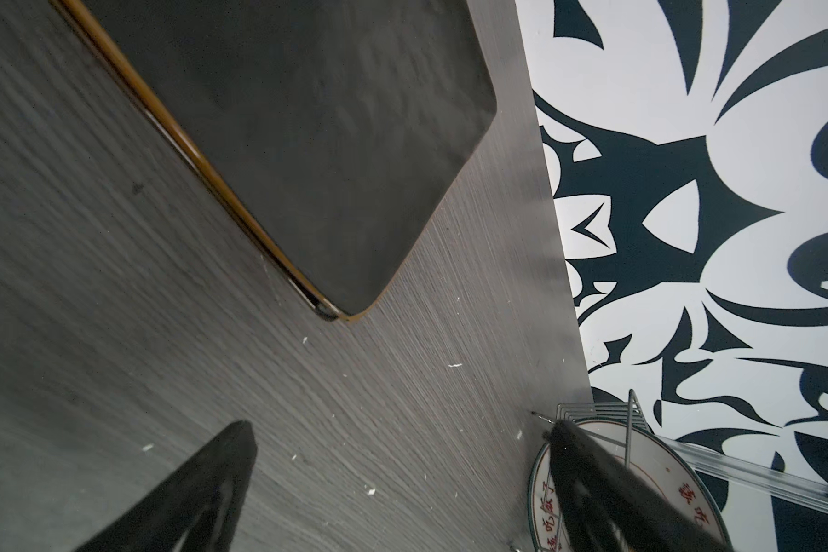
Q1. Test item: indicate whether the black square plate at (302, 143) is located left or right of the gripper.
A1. left

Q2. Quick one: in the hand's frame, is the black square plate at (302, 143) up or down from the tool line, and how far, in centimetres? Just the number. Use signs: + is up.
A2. 7.3

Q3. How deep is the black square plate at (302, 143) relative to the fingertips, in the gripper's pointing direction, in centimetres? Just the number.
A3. 6.6

